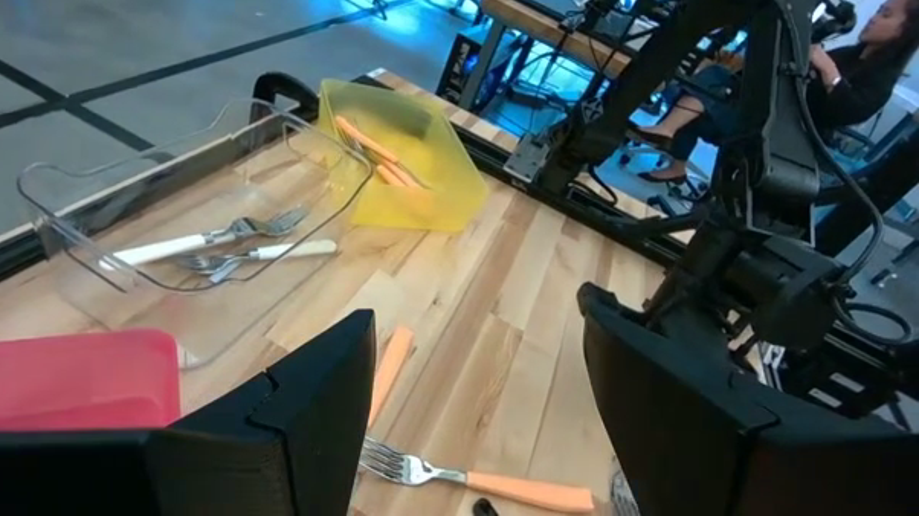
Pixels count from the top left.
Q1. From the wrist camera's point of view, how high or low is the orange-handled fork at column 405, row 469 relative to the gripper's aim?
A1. 24.0 cm down.

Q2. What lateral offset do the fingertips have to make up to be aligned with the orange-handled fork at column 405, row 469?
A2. 3.5 cm to the left.

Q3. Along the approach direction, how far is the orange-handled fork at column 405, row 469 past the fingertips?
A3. Approximately 20.5 cm.

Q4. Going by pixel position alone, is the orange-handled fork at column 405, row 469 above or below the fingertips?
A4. Below.

